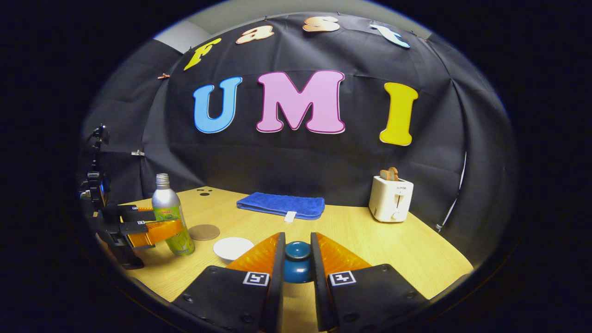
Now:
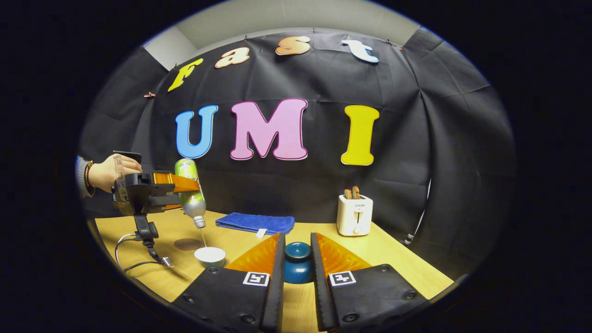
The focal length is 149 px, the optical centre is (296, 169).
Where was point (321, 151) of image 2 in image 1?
[358, 127]
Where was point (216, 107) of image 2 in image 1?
[240, 79]
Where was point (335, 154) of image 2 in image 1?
[373, 131]
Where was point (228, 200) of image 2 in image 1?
[251, 179]
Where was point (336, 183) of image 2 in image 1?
[372, 163]
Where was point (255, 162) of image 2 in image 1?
[284, 135]
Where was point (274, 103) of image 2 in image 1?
[307, 74]
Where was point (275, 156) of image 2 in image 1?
[309, 128]
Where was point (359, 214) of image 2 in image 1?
[400, 198]
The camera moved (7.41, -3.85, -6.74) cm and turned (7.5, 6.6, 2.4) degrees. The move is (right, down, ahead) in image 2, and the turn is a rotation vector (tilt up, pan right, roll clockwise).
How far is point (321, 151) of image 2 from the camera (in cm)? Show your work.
In image 1: (358, 127)
Lens distortion: too large to triangulate
Depth by eye ≈ 66.6 cm
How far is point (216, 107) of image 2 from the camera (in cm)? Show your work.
In image 1: (240, 79)
Lens distortion: too large to triangulate
Depth by eye ≈ 70.1 cm
